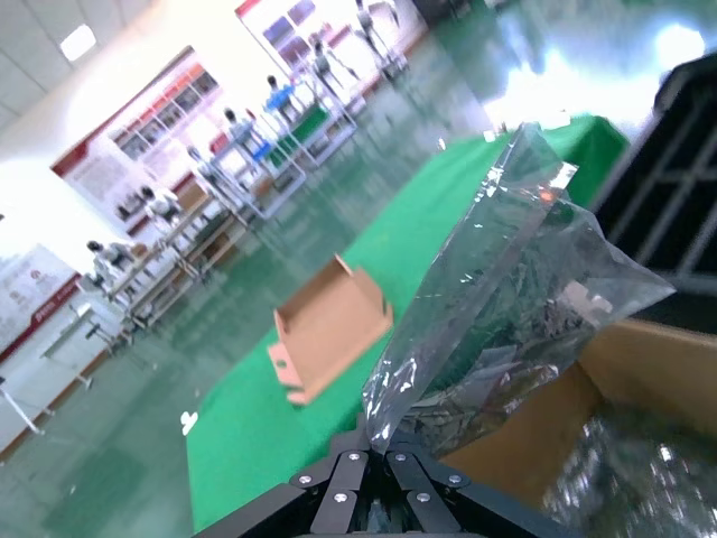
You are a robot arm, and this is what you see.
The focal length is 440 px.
1. How far does point (346, 234) lie from the point of view of this shot?
Approximately 4.09 meters.
2. Measure point (104, 220) to point (346, 234), straight line.
Approximately 5.79 meters.
3. the depth at point (71, 480)?
Approximately 4.24 meters.
4. Relative to the camera, is point (244, 170) nearer than point (248, 291)? Reply YES or NO.
NO.
